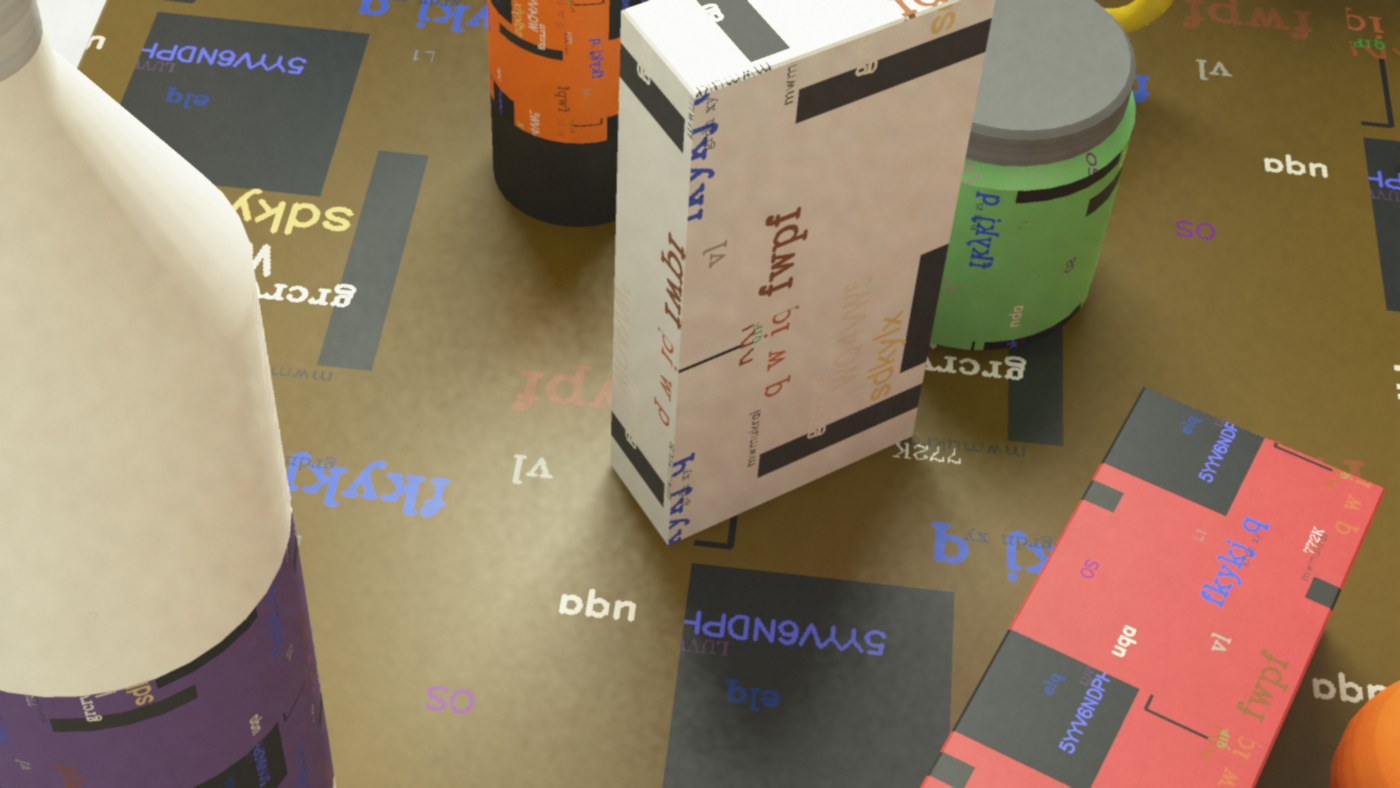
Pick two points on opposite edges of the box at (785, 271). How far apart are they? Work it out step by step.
Physical size ~ 10.0 cm
Endpoints: (615, 267), (942, 275)
Size in the image = sqrt((942 - 615)**2 + (275 - 267)**2) = 327 px
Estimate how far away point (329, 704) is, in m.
0.64
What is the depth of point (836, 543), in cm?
68.2
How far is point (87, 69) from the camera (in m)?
0.81
